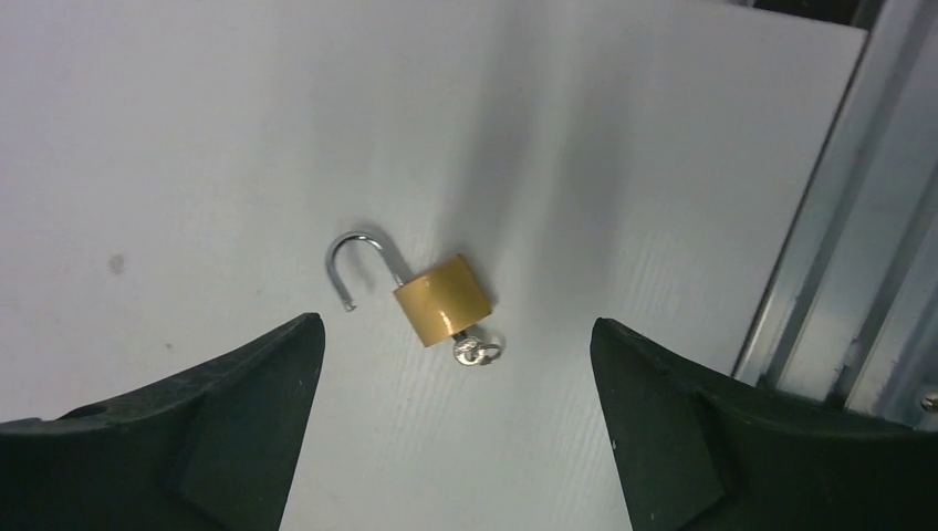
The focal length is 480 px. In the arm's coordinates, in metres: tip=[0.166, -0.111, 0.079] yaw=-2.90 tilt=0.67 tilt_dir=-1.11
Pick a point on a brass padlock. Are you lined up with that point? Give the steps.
Brass padlock: at (444, 303)
Where the gripper would land if lowered vertically: (486, 267)
Offset right in the picture ≈ -0.018 m
Offset up in the picture ≈ -0.015 m
Picture right, in the arm's axes = (cos(yaw), sin(yaw)) = (cos(-2.90), sin(-2.90)) = (-0.971, -0.239)
Picture up, in the arm's axes = (-sin(yaw), cos(yaw)) = (0.239, -0.971)
Move = offset right × picture right + offset up × picture up = -0.018 × (-0.971, -0.239) + (-0.015) × (0.239, -0.971) = (0.014, 0.019) m
New position = tip + move = (0.166, -0.111) + (0.014, 0.019) = (0.180, -0.092) m
Length of the move = √(0.014² + 0.019²) = 0.024 m
Lined up (within 0.02 m)? 0.024 ≥ 0.02, so no
